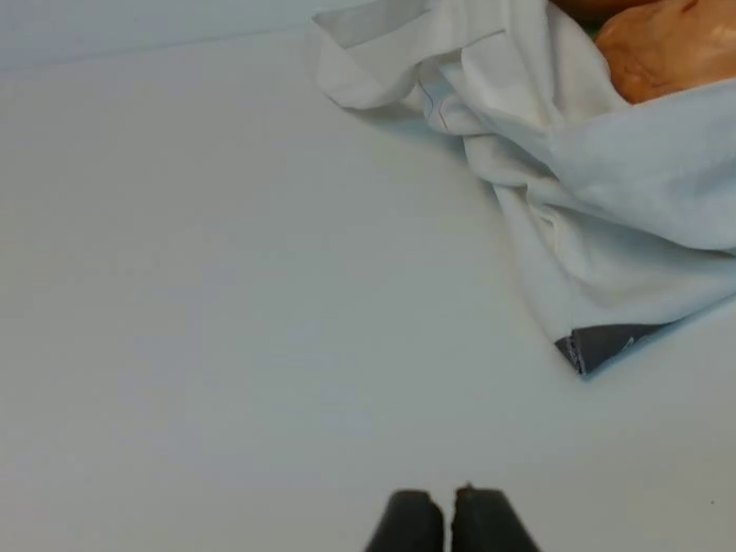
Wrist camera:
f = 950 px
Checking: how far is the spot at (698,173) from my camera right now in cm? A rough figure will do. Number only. 30
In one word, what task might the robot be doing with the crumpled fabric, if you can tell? Unclear
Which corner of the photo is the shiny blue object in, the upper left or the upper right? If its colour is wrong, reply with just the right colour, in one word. Orange
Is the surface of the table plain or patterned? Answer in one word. Plain
